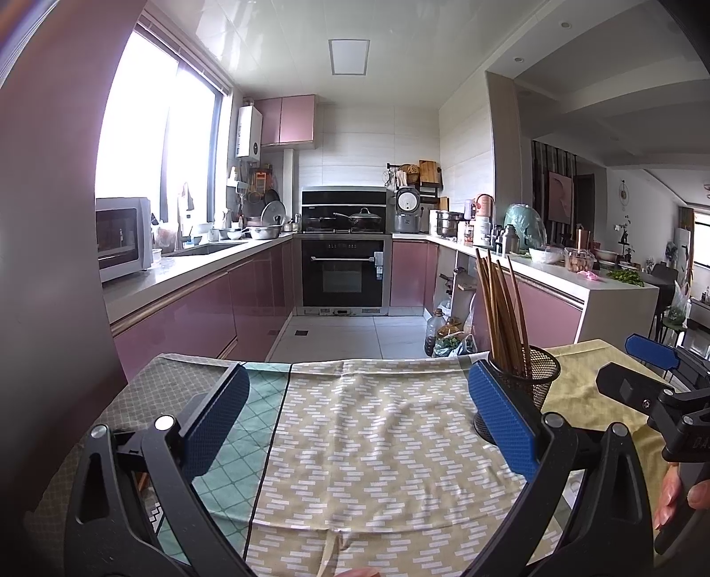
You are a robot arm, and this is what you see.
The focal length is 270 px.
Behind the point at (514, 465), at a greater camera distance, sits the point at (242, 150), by 6.9 feet.
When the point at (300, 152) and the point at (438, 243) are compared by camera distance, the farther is the point at (300, 152).
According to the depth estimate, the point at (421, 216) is 9.5 feet from the camera.
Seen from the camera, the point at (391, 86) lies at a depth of 7.0 feet.
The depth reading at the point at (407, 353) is 6.4 feet.
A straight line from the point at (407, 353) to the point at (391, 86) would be 8.1 feet long.
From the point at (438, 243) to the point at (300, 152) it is 6.0 feet.
